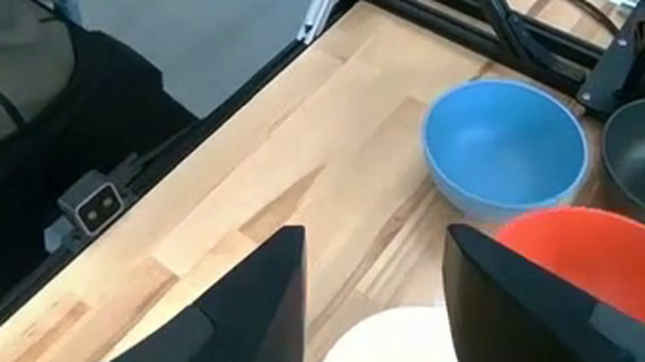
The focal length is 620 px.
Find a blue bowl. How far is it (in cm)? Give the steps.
Location: (505, 141)
Edge pixels: (431, 168), (578, 124)
Size in pixels = sqrt((578 - 431)^2 + (168 - 124)^2) = 153 px
Actual size: about 14.3 cm
Distance = focal length * actual size / size in pixels = 620 * 14.3 / 153 = 57.9 cm
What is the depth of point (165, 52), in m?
2.00
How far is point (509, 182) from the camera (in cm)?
60.5
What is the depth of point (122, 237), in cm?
58.9
